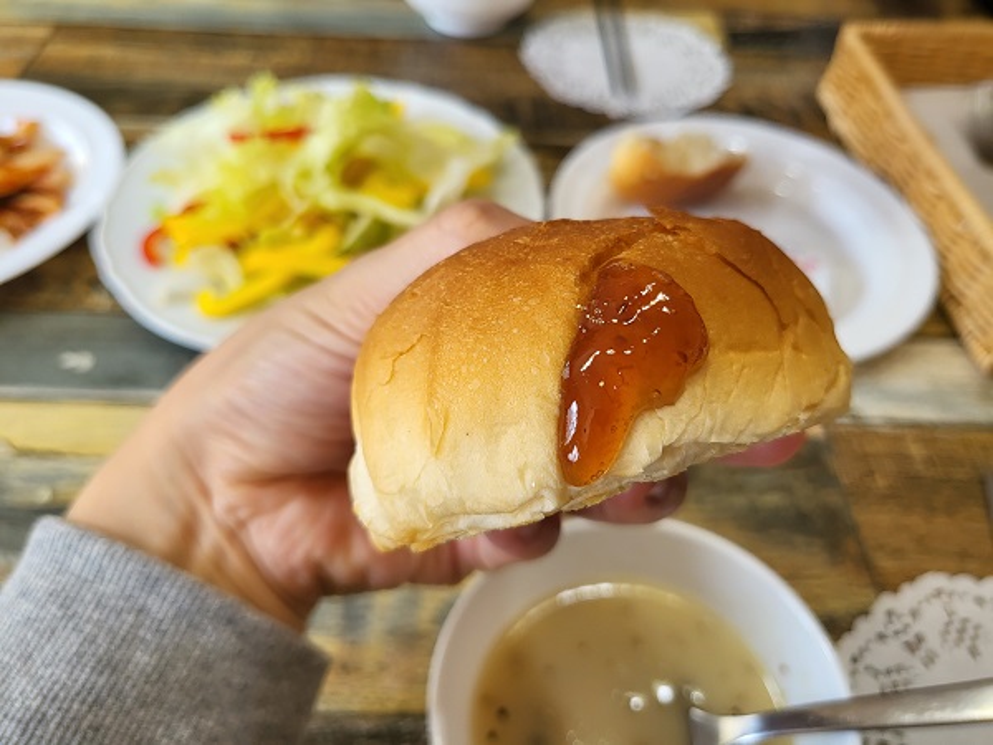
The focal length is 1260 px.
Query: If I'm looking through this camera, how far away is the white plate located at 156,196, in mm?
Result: ~646 millimetres
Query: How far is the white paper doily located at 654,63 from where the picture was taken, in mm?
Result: ~754 millimetres
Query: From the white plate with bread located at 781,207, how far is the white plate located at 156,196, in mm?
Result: ~326 millimetres
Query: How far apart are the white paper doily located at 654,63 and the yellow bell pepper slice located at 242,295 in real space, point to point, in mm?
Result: ~304 millimetres
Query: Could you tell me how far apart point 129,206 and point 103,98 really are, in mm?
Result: ~104 millimetres
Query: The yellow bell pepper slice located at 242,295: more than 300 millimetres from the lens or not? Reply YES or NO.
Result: YES
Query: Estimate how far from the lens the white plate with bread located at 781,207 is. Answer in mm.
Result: ~669 millimetres
